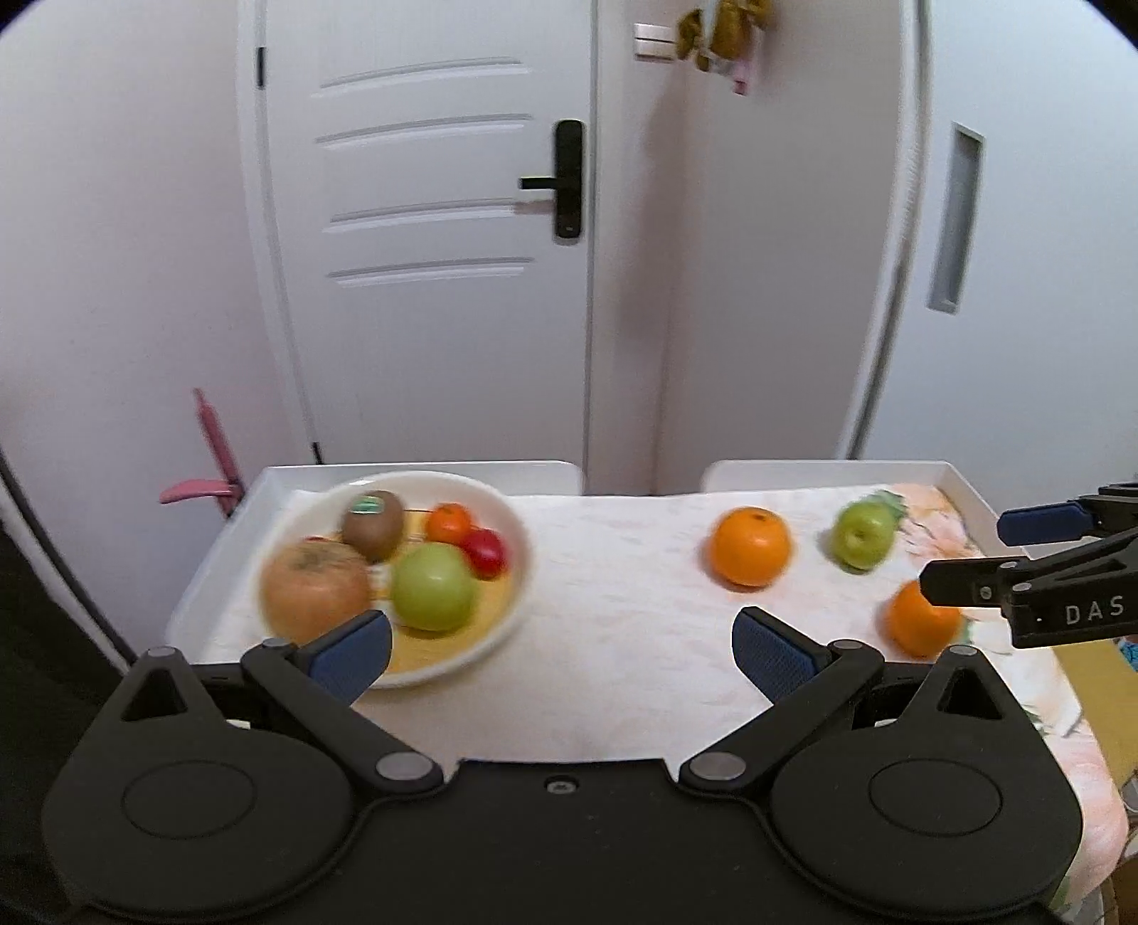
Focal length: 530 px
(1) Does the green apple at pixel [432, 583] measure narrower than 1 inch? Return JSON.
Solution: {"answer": false}
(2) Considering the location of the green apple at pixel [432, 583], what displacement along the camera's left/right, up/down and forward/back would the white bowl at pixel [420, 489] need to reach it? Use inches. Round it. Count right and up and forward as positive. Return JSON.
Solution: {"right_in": 1, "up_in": -2, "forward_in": -4}
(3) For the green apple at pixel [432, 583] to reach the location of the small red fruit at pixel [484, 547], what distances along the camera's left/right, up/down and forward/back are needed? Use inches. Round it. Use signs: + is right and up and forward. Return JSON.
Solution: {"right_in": 1, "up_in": 1, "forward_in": 2}
